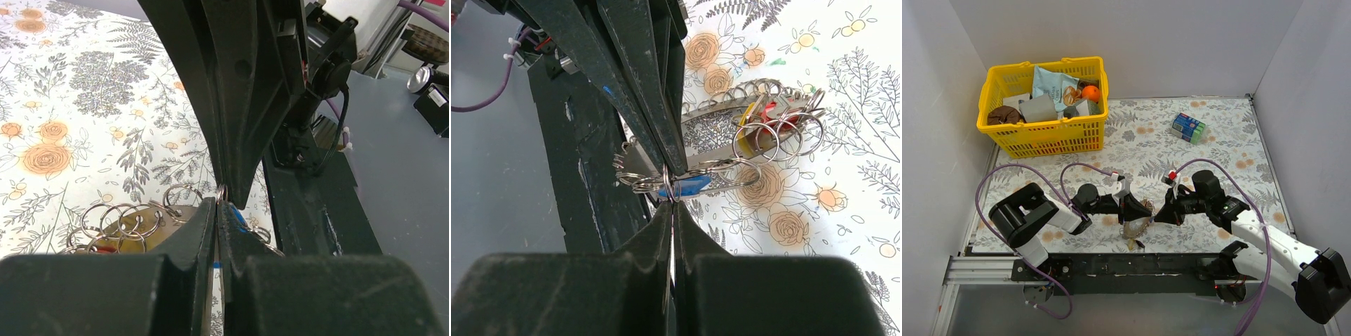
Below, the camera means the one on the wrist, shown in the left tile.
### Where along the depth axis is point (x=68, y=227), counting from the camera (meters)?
0.239 meters

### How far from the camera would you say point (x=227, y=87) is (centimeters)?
13.2 centimeters

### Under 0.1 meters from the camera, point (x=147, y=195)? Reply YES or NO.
NO

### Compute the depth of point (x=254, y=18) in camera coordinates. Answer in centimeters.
11.2 centimeters

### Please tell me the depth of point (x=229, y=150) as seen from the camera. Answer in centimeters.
14.9 centimeters

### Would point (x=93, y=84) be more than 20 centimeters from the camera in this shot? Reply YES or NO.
YES

